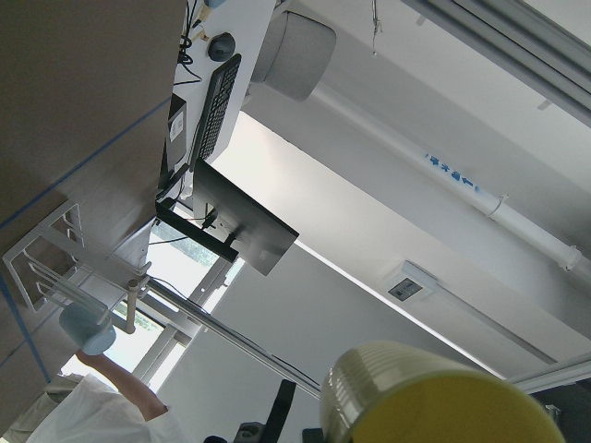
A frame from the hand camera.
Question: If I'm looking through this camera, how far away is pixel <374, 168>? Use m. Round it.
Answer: Approximately 2.52 m

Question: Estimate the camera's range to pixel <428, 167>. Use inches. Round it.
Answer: Approximately 98 in

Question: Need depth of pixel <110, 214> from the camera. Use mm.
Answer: Approximately 863 mm

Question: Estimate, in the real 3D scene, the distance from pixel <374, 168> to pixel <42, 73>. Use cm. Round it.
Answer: Approximately 218 cm

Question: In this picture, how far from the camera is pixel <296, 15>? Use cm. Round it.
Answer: Approximately 194 cm

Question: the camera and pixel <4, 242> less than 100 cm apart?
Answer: Yes

